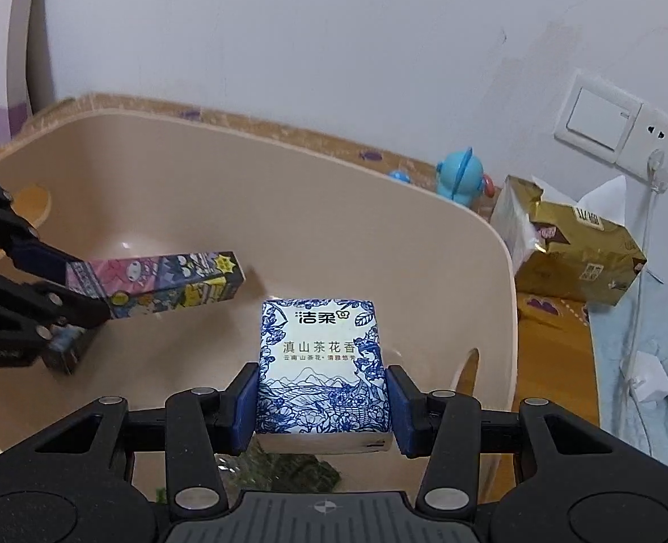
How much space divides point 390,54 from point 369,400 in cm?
42.4

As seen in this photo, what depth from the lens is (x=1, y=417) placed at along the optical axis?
187 mm

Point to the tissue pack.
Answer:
(323,373)

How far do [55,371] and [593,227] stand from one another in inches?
17.50

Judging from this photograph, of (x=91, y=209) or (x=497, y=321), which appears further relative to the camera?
(x=91, y=209)

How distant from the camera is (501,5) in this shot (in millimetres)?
361

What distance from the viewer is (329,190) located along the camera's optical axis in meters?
0.244

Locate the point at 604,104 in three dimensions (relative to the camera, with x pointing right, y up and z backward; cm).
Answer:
(30.6, 19.0, -38.1)

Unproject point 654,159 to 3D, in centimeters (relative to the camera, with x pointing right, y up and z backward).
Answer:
(38.0, 13.4, -38.4)

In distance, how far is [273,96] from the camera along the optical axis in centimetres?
51.2

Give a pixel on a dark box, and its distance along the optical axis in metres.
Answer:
[65,353], 0.224 metres

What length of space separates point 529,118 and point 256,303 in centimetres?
36.8

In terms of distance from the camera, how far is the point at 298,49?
0.461m

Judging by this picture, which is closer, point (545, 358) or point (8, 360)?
point (8, 360)

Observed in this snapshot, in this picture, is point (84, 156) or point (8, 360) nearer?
point (8, 360)

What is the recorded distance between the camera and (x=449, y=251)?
0.230 meters

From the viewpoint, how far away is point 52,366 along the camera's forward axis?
0.230 meters

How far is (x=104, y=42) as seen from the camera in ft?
1.693

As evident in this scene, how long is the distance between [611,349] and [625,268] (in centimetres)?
10.5
